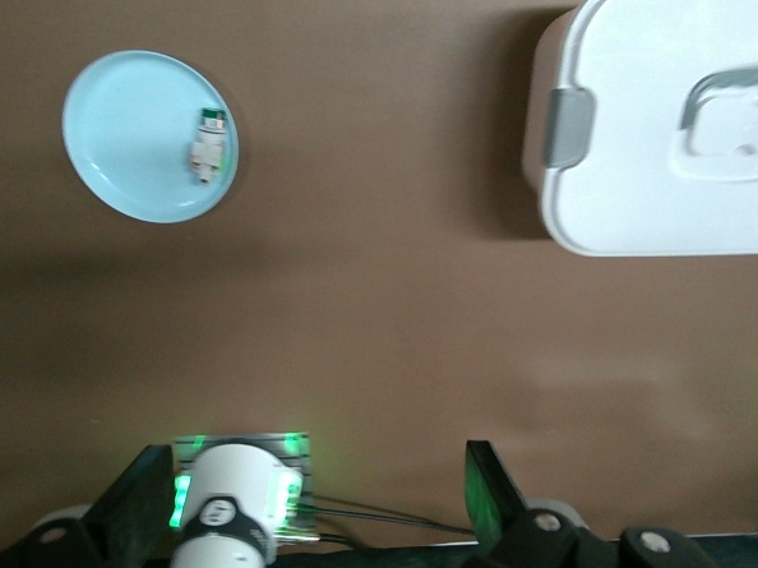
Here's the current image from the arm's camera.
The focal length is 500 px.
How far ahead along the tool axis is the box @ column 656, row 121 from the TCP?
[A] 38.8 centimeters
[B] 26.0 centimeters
B
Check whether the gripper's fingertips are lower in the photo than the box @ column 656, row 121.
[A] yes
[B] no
A
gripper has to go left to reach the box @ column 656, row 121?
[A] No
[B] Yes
A
